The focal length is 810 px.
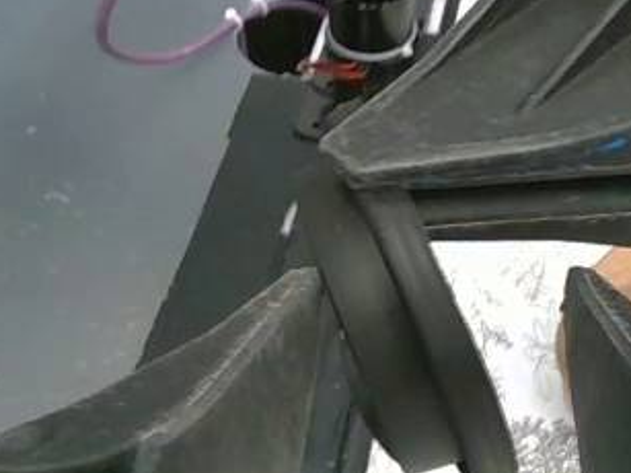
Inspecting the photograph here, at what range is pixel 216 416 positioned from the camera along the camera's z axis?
8.7 centimetres

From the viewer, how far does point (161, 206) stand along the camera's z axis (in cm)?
52.5

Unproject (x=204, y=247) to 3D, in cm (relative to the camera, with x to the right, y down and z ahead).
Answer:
(-6.4, 0.6, 50.4)

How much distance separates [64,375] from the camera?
0.46 meters

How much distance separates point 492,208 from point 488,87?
0.075 ft

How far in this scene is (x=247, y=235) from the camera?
0.51m

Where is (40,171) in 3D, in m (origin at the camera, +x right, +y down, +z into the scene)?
(-0.174, -0.043, 0.551)

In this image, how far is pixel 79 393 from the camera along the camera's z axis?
1.491 ft

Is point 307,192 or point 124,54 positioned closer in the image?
point 307,192

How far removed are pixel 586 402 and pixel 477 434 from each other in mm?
35

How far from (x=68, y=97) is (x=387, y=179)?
48.9 centimetres

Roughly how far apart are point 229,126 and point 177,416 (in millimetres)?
488

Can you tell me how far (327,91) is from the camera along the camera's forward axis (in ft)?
1.86

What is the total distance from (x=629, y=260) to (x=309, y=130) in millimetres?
244

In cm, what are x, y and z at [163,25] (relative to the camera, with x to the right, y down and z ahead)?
(-11.3, -16.0, 62.8)

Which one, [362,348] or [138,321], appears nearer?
[362,348]

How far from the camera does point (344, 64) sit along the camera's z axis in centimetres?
57.5

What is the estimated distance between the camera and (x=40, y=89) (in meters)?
0.59

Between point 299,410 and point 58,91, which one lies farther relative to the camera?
point 58,91

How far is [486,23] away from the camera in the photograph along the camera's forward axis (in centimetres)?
15.5

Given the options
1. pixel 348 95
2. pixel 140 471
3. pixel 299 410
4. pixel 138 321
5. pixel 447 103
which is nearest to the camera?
pixel 140 471

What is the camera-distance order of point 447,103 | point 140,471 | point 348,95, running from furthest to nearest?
1. point 348,95
2. point 447,103
3. point 140,471

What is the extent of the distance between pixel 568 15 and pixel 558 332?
0.32m
